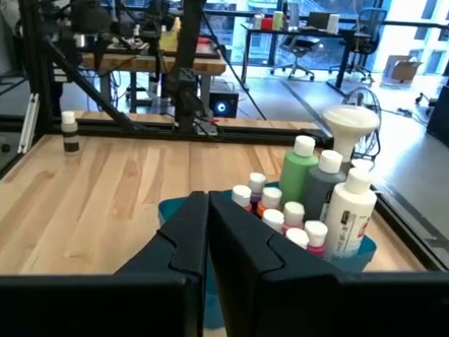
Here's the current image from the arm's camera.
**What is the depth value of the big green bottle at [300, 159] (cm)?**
47.9 cm.

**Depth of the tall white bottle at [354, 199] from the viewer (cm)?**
39.3 cm.

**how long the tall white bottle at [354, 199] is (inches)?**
4.5 in.

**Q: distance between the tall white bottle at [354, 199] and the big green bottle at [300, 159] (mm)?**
103 mm.

